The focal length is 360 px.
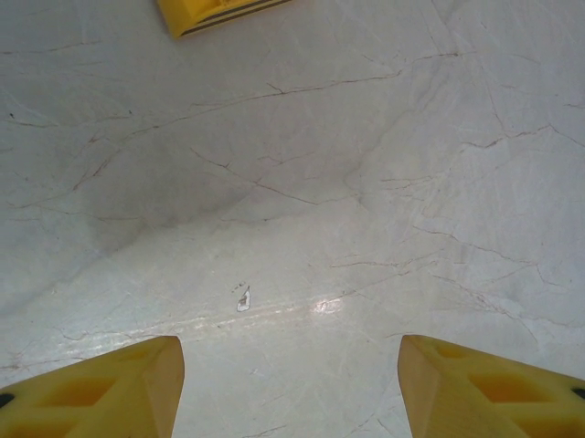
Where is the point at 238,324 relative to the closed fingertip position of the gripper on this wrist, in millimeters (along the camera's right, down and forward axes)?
(-23, 12, 69)

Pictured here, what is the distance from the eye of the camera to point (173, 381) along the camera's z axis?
0.09 m

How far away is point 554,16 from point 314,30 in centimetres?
14.9

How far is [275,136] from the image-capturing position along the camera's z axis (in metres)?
0.15

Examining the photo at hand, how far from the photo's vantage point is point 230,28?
0.14 metres

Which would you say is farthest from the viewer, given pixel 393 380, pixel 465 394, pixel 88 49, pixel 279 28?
pixel 393 380

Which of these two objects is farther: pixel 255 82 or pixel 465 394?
pixel 255 82

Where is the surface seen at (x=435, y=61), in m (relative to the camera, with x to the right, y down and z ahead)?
(0.073, -0.079, 0.176)

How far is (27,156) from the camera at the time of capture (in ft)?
0.40

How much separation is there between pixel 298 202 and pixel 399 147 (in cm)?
6.0

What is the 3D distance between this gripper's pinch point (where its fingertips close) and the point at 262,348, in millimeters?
80

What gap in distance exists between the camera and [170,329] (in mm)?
151

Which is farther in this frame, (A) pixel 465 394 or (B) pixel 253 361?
(B) pixel 253 361

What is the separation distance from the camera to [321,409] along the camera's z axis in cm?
18.6

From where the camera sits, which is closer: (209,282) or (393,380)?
(209,282)

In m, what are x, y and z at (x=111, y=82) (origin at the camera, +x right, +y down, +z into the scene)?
(-0.063, -0.050, 0.129)

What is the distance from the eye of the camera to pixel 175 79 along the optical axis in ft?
0.45

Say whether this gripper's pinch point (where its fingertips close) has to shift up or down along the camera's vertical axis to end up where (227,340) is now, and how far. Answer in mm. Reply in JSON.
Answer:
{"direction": "down", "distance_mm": 19}

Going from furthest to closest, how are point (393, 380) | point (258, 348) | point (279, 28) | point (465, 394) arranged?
1. point (393, 380)
2. point (258, 348)
3. point (279, 28)
4. point (465, 394)

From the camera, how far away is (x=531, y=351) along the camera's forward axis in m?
0.24

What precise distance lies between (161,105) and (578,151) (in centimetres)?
24.8

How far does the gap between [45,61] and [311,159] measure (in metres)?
0.10

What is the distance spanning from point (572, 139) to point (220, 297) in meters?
0.23

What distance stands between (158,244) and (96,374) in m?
0.08

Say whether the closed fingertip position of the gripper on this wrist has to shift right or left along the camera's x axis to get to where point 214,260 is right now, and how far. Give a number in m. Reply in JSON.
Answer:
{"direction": "left", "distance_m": 0.032}

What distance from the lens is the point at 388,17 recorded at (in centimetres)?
16.3

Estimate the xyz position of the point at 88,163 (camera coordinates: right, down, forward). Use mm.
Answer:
(-73, -21, 130)
